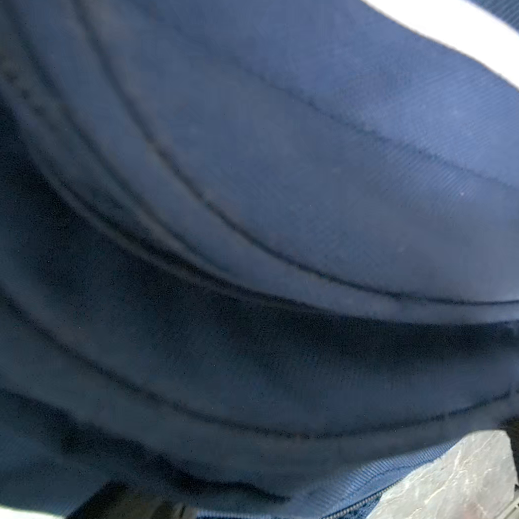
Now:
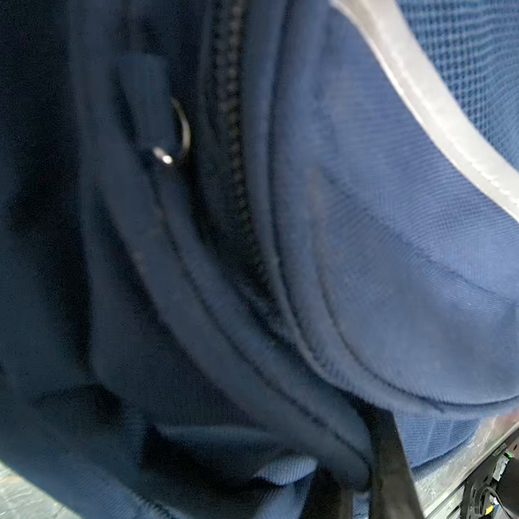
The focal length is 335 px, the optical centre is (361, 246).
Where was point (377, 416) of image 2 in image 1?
moved
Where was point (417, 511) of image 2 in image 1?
moved
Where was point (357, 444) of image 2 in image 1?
moved
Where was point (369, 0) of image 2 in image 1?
out of view
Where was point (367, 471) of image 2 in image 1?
moved
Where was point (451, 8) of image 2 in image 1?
out of view
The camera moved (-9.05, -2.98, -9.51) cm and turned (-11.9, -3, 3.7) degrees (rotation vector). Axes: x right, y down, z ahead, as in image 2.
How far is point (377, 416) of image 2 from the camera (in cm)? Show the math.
In image 1: it moved, so can't triangulate
Depth by eye ≈ 8.8 cm
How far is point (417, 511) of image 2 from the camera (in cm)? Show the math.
In image 1: it moved, so can't triangulate
Depth by eye ≈ 6.6 cm
